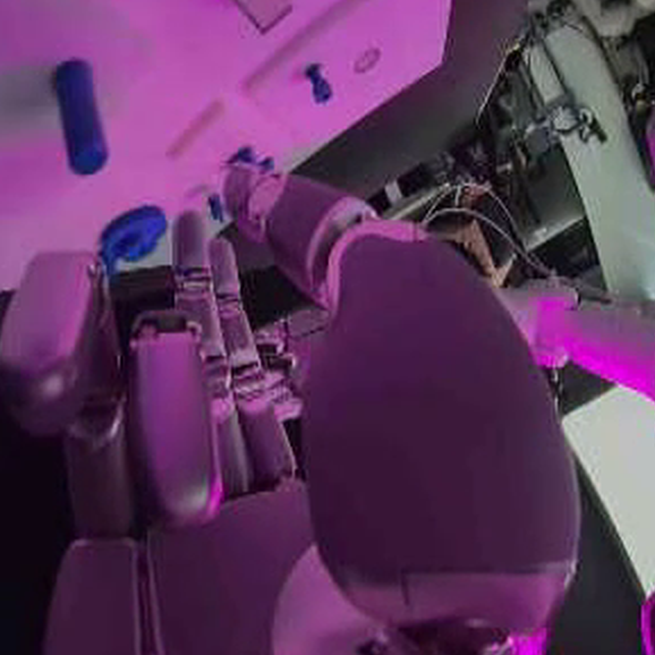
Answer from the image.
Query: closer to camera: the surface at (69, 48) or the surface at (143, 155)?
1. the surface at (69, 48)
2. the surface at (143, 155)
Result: 1
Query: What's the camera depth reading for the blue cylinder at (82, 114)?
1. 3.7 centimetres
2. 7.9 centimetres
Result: 2
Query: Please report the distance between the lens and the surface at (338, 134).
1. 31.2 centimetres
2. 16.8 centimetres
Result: 1
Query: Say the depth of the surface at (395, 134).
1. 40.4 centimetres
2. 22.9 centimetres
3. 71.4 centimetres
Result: 1
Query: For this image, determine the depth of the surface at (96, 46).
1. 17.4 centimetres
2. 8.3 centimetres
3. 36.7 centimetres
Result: 2
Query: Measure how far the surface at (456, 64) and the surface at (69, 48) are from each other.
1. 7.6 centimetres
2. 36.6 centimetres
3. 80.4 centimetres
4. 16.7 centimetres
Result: 2
